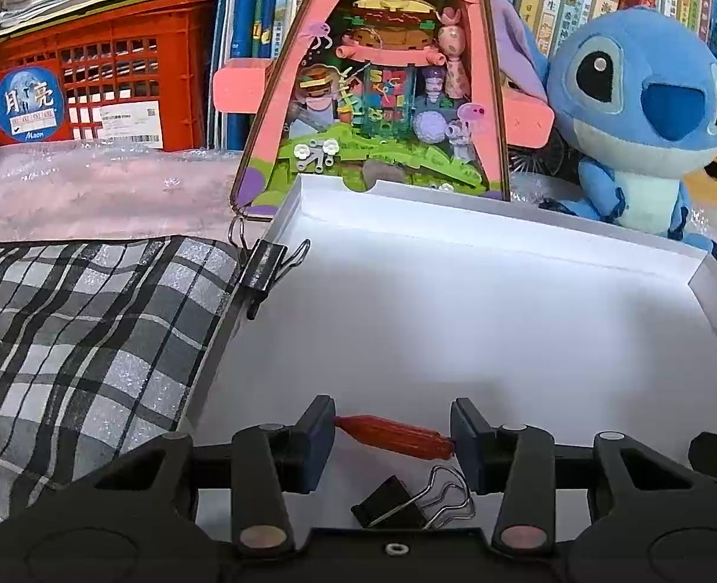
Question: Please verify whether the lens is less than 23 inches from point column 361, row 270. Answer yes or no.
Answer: yes

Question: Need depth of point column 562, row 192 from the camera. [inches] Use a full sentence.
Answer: The distance between the lens and point column 562, row 192 is 13 inches.

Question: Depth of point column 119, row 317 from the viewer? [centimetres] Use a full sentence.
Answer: Point column 119, row 317 sits 19 centimetres from the camera.

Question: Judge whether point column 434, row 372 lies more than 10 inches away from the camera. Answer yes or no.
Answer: no

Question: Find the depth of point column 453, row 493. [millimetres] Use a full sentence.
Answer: Seen from the camera, point column 453, row 493 lies at a depth of 150 millimetres.

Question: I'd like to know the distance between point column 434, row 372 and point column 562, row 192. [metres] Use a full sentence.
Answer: The direct distance between point column 434, row 372 and point column 562, row 192 works out to 0.22 metres.

